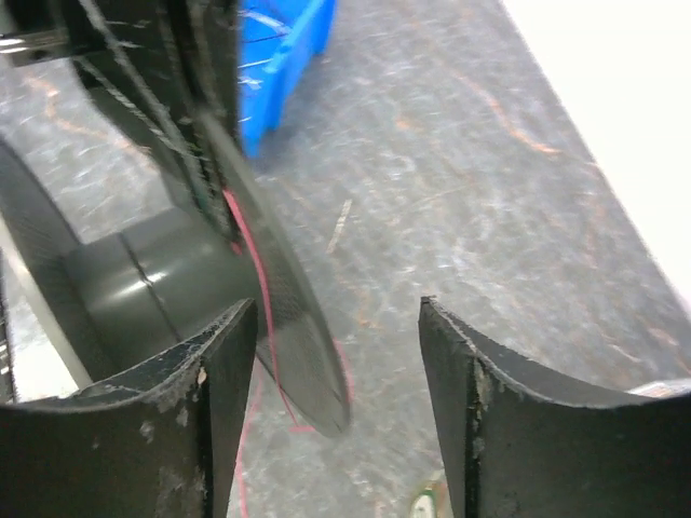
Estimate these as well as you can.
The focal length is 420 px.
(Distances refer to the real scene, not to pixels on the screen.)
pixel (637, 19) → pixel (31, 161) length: 0.71 m.
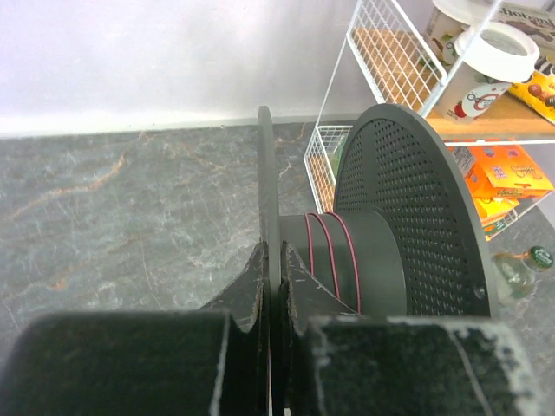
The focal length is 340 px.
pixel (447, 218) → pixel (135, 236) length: 0.45 m.
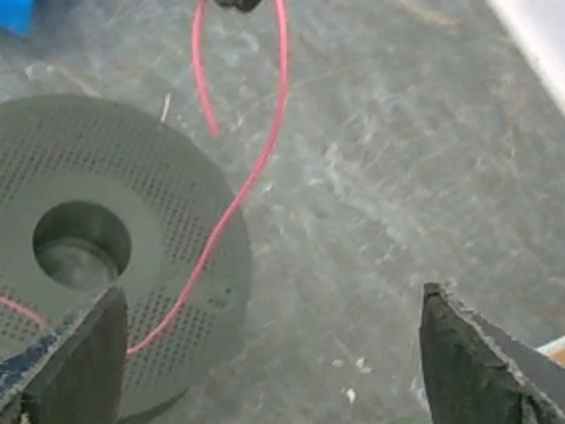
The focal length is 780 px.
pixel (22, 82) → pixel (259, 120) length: 0.18 m.
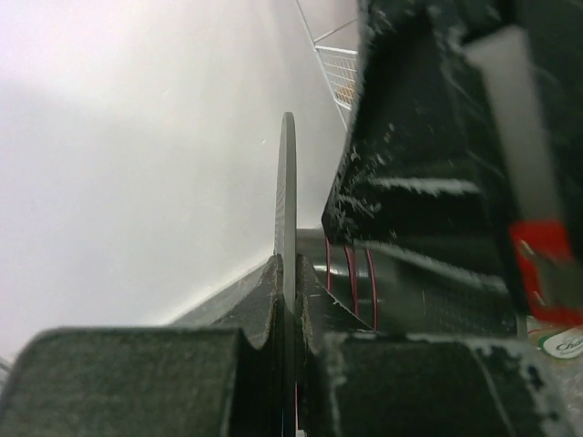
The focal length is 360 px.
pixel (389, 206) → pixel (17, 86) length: 0.58 m.
